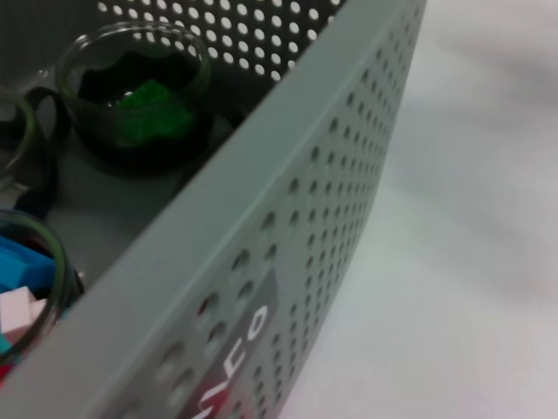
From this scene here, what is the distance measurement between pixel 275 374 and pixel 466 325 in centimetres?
10.8

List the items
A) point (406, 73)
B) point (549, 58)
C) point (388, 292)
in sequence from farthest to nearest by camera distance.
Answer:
1. point (549, 58)
2. point (388, 292)
3. point (406, 73)

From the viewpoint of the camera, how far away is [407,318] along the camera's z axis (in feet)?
0.755

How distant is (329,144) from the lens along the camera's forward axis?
0.121m

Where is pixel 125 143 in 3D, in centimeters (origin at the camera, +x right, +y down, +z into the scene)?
(-7.1, -3.3, 25.6)

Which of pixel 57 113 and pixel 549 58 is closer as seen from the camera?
pixel 57 113

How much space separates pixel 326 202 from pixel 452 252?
5.22 inches

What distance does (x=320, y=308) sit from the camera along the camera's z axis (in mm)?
193

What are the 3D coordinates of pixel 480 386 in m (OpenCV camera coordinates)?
(0.082, 0.068, 0.211)

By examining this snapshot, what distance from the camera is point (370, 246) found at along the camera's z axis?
0.254 meters

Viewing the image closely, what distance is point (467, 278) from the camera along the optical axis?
0.242 m

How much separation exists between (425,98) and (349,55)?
0.249 m

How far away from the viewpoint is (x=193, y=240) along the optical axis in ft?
0.218

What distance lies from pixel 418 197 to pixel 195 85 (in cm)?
12.5

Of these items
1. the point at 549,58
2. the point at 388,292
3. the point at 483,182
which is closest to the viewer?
the point at 388,292

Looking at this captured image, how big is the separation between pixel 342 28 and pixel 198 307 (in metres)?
0.055

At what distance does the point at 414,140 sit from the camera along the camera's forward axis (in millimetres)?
300

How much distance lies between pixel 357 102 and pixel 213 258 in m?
0.081

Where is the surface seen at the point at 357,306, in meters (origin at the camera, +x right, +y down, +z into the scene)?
(0.037, 0.041, 0.234)

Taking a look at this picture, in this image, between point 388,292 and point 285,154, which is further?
point 388,292

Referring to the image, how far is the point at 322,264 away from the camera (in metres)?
0.164

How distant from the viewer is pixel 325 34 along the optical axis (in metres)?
0.094
